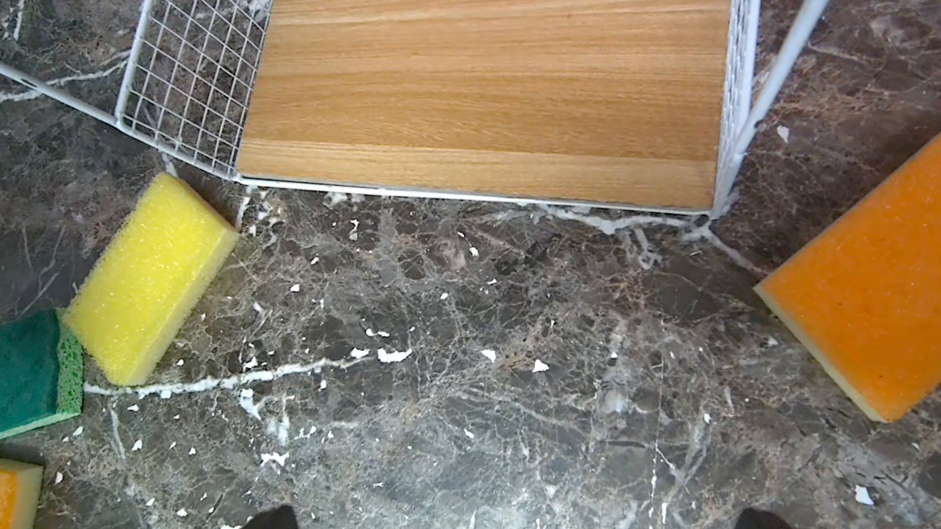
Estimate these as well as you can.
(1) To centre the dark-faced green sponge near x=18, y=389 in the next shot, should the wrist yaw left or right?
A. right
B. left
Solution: B. left
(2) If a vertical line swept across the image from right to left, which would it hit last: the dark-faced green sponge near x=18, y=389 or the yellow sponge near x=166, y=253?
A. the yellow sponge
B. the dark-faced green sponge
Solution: B. the dark-faced green sponge
